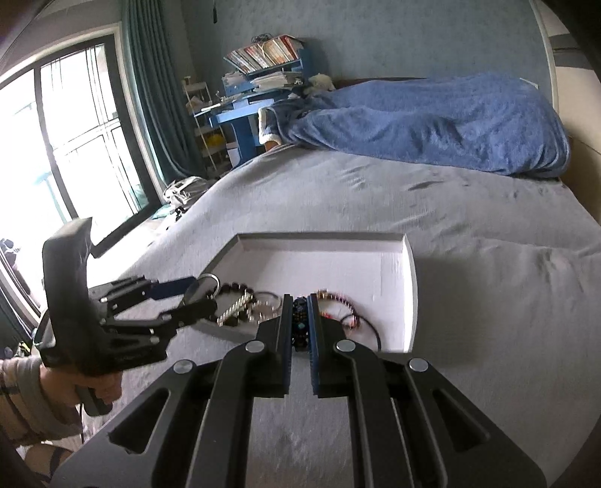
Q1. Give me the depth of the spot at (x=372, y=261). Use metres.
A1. 0.328 m

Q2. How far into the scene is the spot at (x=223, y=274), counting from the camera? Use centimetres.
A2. 37.3 cm

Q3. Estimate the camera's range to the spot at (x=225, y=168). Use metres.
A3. 2.107 m

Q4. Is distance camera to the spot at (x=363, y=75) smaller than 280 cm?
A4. yes

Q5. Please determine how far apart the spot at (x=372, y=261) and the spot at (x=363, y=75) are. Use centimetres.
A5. 157.7 cm

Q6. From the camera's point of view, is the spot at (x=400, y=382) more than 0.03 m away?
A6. yes

